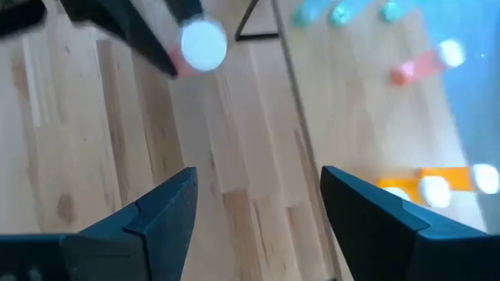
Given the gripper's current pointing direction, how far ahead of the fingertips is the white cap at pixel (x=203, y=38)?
roughly 55 millimeters
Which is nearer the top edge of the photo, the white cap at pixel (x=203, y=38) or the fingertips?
the white cap at pixel (x=203, y=38)
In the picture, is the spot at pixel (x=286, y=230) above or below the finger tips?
below
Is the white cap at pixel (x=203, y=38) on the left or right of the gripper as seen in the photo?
left
